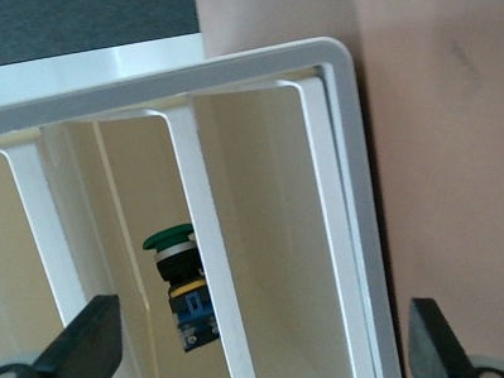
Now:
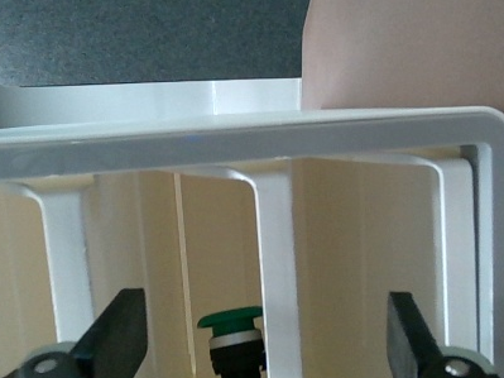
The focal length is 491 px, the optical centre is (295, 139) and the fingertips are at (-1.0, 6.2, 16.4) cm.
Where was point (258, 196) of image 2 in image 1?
[170, 125]
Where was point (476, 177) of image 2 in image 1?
[326, 90]
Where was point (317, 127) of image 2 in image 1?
[208, 66]
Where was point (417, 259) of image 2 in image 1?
[299, 167]
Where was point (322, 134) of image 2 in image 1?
[209, 73]
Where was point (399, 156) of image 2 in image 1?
[271, 81]
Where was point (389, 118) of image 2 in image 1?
[261, 53]
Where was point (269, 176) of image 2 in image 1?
[177, 109]
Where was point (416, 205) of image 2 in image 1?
[290, 120]
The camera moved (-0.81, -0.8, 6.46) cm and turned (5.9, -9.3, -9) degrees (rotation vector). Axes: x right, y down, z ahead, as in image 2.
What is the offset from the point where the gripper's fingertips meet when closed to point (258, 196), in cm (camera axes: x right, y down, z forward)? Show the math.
Same point in image 1: (170, 125)
Lens distortion: small
With the camera's turn undone = (170, 125) rotated by (-5.9, 9.3, 9) degrees = (252, 162)
Disparity in y = 162 - 196 = -34 px
Pixels from centre = 162 - 139 = 23 px
Depth = (focal length · move down - pixels from centre · move ahead) / disparity = (491 · (-0.8) - 23 · 6.46) / (-34) = (-392.8 - 148.58) / (-34) = -541.38 / (-34) = 15.9 cm
Right of the camera = (x - centre x) · depth / focal length = (258 - 295) · 15.9 / 491 = -1.2 cm
Down from the camera = (y - centre y) · depth / focal length = (196 - 139) · 15.9 / 491 = 1.8 cm
From the fingertips = (right, down, depth) - fingertips = (-1.2, 1.8, 15.9) - (-1.0, 6.2, 16.4) = (-0.2, -4.4, -0.5) cm
Between the fingers? no
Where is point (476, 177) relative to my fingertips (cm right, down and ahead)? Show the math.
Same point in image 1: (326, 90)
Lens distortion: small
With the camera's turn undone = (326, 90) rotated by (-5.9, 9.3, 9) degrees = (410, 152)
Disparity in x = 410 - 476 = -66 px
Pixels from centre = 410 - 295 = 115 px
Depth = (focal length · move right - pixels from centre · move ahead) / disparity = (491 · (-0.81) - 115 · 6.46) / (-66) = (-397.71 - 742.9) / (-66) = -1140.61 / (-66) = 17.3 cm
Right of the camera = (x - centre x) · depth / focal length = (476 - 295) · 17.3 / 491 = 6.4 cm
Down from the camera = (y - centre y) · depth / focal length = (177 - 139) · 17.3 / 491 = 1.3 cm
From the fingertips = (right, down, depth) - fingertips = (6.4, 1.3, 17.3) - (-1.0, 6.2, 16.4) = (7.4, -4.9, 0.9) cm
Between the fingers? no
